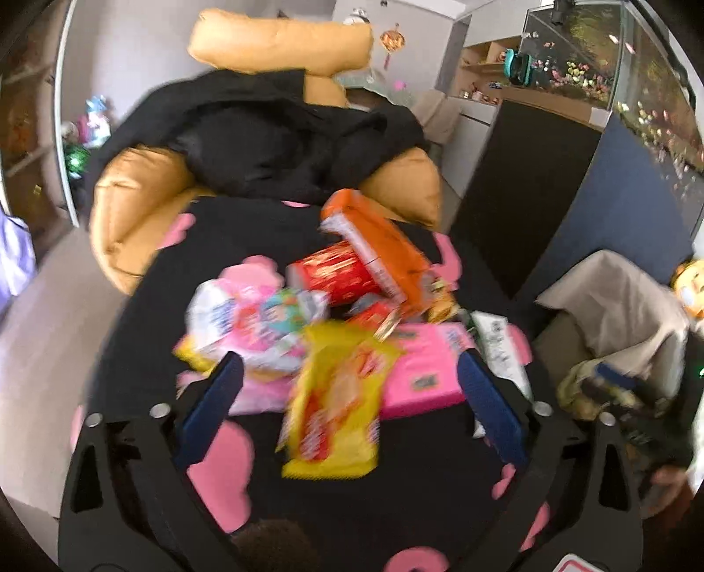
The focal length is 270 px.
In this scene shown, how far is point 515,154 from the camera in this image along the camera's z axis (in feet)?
1.865

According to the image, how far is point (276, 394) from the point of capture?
0.600 feet

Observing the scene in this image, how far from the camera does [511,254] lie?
575mm

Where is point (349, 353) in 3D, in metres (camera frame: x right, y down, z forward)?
(0.000, 0.046, 0.170)

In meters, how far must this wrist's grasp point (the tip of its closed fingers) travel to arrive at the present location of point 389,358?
0.060

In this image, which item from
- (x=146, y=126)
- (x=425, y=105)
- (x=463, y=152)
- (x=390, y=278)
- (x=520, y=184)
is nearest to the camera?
(x=390, y=278)

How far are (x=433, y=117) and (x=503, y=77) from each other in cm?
127.0

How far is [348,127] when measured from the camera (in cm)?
55.4

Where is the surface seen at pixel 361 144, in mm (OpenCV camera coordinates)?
(25, -280, 506)

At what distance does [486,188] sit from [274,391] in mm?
806

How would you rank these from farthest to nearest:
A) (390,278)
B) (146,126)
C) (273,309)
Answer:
1. (146,126)
2. (390,278)
3. (273,309)

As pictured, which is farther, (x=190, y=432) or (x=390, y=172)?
(x=390, y=172)

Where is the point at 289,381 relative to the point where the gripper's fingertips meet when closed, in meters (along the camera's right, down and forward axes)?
(-0.045, 0.041, 0.061)

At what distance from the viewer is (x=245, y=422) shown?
0.177 metres

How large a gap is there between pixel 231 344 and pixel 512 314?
1.332 feet

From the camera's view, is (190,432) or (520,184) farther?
(520,184)

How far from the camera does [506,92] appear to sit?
580 mm

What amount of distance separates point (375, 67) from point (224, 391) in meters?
4.403

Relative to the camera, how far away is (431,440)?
20.5cm

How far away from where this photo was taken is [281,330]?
210 millimetres

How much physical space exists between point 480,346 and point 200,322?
0.924ft

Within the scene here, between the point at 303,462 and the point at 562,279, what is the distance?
2.082 ft

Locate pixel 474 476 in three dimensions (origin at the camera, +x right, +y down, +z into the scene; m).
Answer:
(0.116, 0.180, 0.181)

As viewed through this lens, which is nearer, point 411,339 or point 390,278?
point 411,339

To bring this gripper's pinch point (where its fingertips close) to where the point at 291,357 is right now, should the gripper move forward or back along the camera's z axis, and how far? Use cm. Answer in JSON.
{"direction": "forward", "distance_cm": 7.2}

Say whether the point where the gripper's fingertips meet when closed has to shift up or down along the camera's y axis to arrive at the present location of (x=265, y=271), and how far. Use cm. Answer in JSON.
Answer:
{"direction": "up", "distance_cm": 4.4}

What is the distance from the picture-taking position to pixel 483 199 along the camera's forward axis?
2.418 feet
